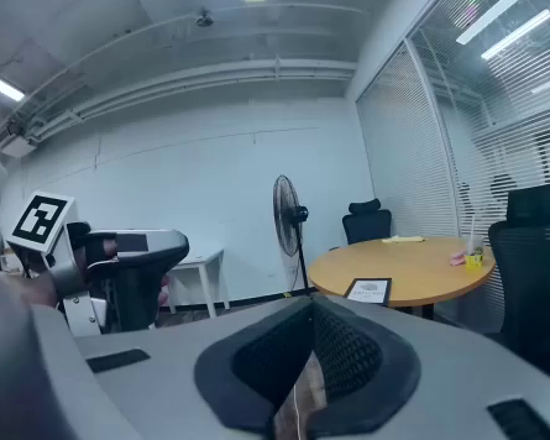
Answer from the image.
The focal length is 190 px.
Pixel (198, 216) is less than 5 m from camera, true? Yes
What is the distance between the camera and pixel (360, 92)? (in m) 1.767 m
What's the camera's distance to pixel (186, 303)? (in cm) 234.2 cm
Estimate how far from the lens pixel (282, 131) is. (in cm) 226.6 cm
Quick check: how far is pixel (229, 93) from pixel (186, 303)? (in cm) 284.4 cm
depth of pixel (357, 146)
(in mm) 2129 mm
